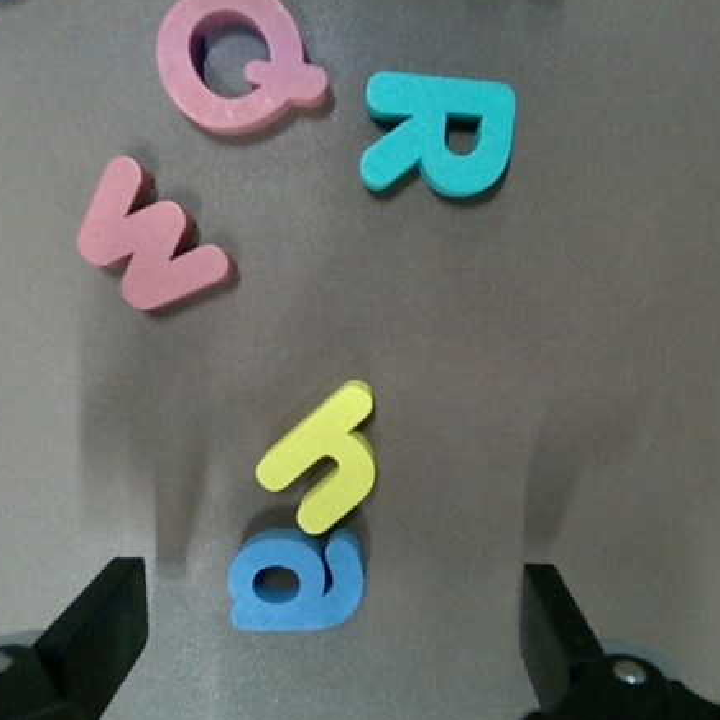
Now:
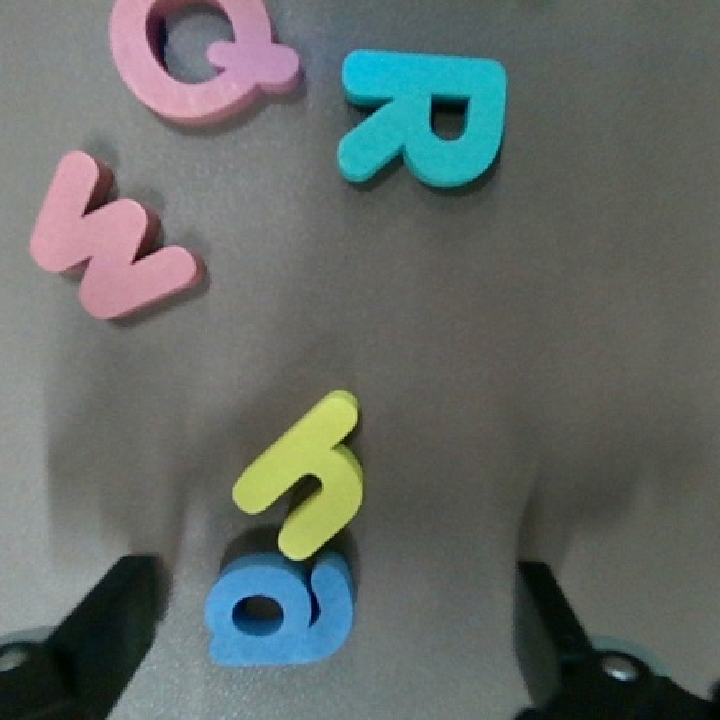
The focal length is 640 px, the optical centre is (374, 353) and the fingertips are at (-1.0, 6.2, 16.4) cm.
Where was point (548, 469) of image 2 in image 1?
[546, 456]
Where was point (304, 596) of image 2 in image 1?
[319, 568]
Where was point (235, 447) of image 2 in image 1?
[259, 430]
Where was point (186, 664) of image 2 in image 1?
[207, 630]
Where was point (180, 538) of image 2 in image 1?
[205, 512]
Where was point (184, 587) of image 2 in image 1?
[208, 558]
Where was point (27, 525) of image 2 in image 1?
[64, 497]
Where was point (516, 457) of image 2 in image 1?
[517, 445]
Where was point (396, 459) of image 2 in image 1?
[407, 444]
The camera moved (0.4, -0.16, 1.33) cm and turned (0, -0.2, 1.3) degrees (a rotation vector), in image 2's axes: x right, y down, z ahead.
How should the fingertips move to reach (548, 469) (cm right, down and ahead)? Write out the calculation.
Match in image 1: (546, 456)
Lens distortion: small
Corrected for the turn = (546, 456) rotated by (0, 0.2, -1.3) degrees = (551, 452)
Parallax in y = 452 − 469 = -17 px
Pixels from centre = 452 − 353 = 99 px
Depth = (focal length × move down − pixels from centre × move ahead) ÷ parallax = (640 × (-0.16) − 99 × 1.33) ÷ (-17) = (-102.4 − 131.67) ÷ (-17) = -234.07 ÷ (-17) = 13.8 cm
Right of the camera = (x − centre x) × depth ÷ focal length = (548 − 374) × 13.8 ÷ 640 = 3.8 cm
Down from the camera = (y − centre y) × depth ÷ focal length = (469 − 353) × 13.8 ÷ 640 = 2.5 cm
Offset = (right, down, depth) − fingertips = (3.8, 2.5, 13.8) − (-1.0, 6.2, 16.4) = (4.8, -3.7, -2.6) cm
Between the fingers? no
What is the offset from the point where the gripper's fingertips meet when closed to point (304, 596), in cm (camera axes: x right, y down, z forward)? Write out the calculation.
Match in image 1: (319, 568)
Lens distortion: small
Corrected for the turn = (319, 568) rotated by (0, 0.2, -1.3) degrees = (326, 569)
Parallax in y = 569 − 596 = -27 px
Pixels from centre = 569 − 353 = 216 px
Depth = (focal length × move down − pixels from centre × move ahead) ÷ parallax = (640 × (-0.16) − 216 × 1.33) ÷ (-27) = (-102.4 − 287.28) ÷ (-27) = -389.68 ÷ (-27) = 14.4 cm
Right of the camera = (x − centre x) × depth ÷ focal length = (304 − 374) × 14.4 ÷ 640 = -1.6 cm
Down from the camera = (y − centre y) × depth ÷ focal length = (596 − 353) × 14.4 ÷ 640 = 5.5 cm
Offset = (right, down, depth) − fingertips = (-1.6, 5.5, 14.4) − (-1.0, 6.2, 16.4) = (-0.6, -0.7, -2.0) cm
Between the fingers? yes
